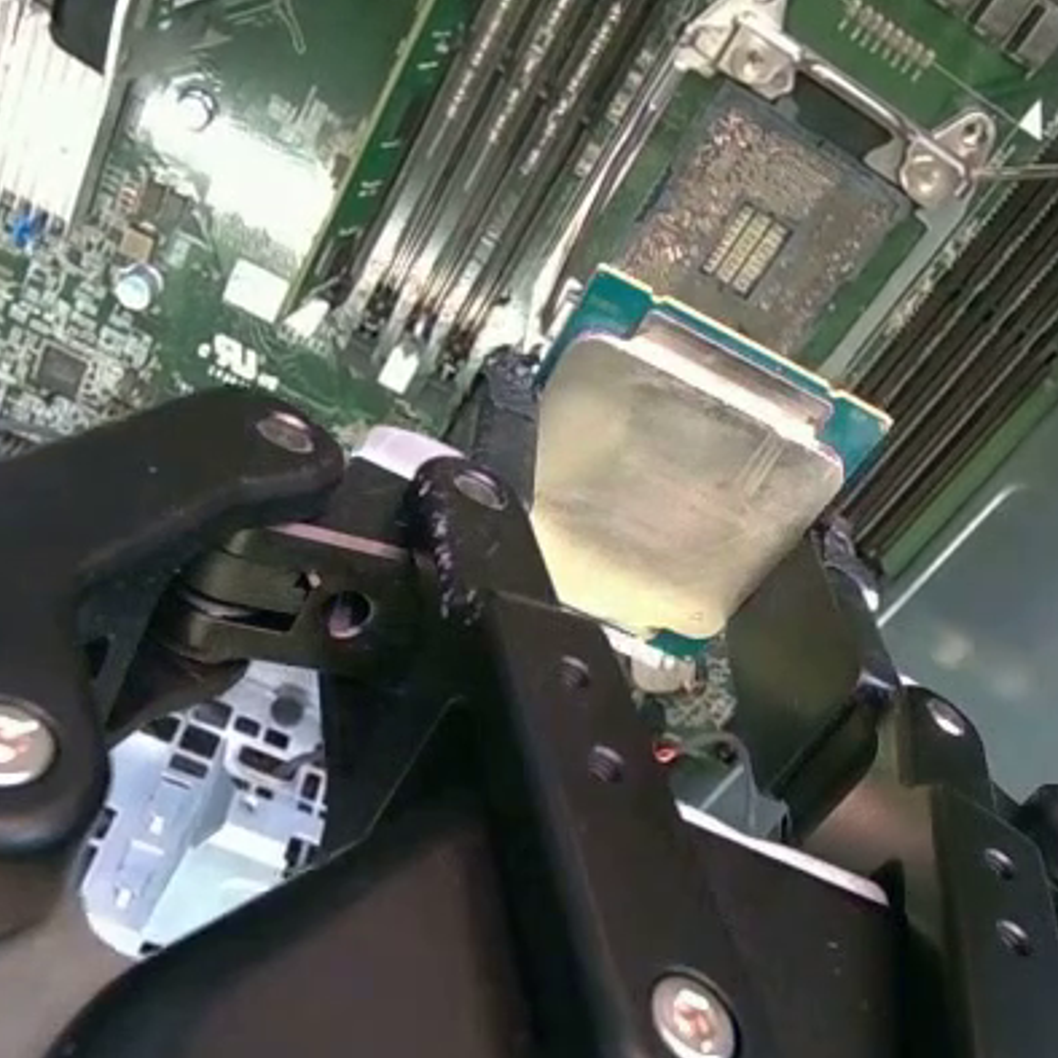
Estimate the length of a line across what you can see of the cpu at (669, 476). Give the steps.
Physical size ≈ 4.1 cm
Edge pixels: (537, 404), (793, 545)
Size in the image = √((793 − 537)² + (545 − 404)²) = 292 px
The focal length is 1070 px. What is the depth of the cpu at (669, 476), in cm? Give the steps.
Depth = focal length × physical size / size in the image = 1070 × 4.1 / 292 = 15.0 cm
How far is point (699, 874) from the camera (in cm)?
7.3
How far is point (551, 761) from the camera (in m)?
0.076
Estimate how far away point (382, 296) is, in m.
0.250
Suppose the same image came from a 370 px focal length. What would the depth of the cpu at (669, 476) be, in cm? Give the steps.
Depth = focal length × physical size / size in the image = 370 × 4.1 / 292 = 5.2 cm
